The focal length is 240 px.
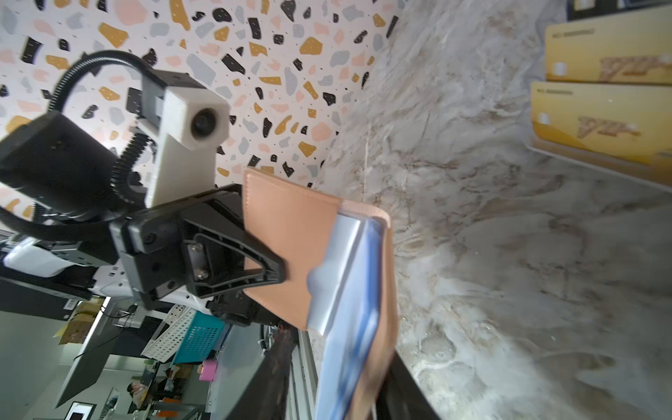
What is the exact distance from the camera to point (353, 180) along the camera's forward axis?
48.0cm

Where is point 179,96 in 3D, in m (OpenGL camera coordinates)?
(-0.086, 0.059, -0.133)

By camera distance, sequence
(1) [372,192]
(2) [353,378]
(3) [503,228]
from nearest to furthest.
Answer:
1. (2) [353,378]
2. (3) [503,228]
3. (1) [372,192]

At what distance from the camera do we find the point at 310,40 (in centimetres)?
62.7

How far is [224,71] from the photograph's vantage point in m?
0.61

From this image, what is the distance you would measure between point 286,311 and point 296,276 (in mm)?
34

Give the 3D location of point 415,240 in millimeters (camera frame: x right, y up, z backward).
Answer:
(102, -36, -285)

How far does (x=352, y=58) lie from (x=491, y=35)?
1.415 feet

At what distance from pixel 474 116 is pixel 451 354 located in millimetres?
241

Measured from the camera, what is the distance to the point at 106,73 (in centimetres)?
55.2

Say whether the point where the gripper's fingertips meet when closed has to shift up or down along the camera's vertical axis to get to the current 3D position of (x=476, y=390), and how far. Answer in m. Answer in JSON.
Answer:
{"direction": "down", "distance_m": 0.078}

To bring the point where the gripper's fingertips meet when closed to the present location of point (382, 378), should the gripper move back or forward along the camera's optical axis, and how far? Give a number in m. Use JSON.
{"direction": "back", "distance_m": 0.025}

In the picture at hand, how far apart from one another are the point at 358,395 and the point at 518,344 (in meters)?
0.16

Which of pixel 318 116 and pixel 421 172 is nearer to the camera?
pixel 421 172

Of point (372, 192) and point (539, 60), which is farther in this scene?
point (372, 192)

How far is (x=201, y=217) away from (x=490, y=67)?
0.35 m

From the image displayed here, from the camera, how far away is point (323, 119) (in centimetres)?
70.5

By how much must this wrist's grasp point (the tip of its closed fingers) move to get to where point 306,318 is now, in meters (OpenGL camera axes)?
(-0.017, -0.018, -0.063)

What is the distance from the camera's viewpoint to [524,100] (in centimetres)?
23.3

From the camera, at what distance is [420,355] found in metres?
0.23

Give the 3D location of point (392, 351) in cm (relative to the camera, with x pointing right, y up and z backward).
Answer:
(1.9, -4.0, -7.1)

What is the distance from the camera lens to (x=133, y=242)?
146mm

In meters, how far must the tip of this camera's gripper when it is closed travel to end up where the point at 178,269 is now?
0.13

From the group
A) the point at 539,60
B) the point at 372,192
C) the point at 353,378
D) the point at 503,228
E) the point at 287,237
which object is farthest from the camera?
the point at 372,192

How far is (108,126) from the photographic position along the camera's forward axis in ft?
1.92

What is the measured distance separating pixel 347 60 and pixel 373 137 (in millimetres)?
320

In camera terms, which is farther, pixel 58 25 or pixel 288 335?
pixel 58 25
